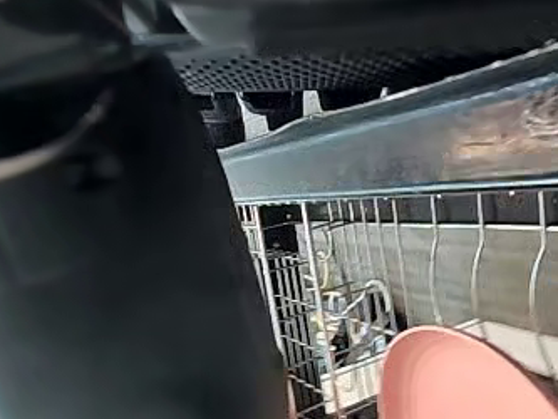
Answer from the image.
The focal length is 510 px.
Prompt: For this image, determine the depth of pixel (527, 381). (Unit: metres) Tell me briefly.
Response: In this image, the depth of pixel (527, 381) is roughly 0.271 metres.

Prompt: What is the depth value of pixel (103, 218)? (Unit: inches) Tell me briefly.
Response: In this image, the depth of pixel (103, 218) is roughly 2.1 inches.

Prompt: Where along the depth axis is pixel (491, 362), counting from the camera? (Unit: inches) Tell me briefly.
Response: The z-distance from the camera to pixel (491, 362) is 11.8 inches.

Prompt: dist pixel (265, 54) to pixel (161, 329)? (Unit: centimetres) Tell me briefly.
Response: Pixel (265, 54) and pixel (161, 329) sit about 3.4 centimetres from each other.

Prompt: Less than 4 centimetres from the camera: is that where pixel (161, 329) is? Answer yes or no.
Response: no

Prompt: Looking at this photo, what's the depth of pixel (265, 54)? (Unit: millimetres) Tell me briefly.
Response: The range from the camera to pixel (265, 54) is 62 millimetres.

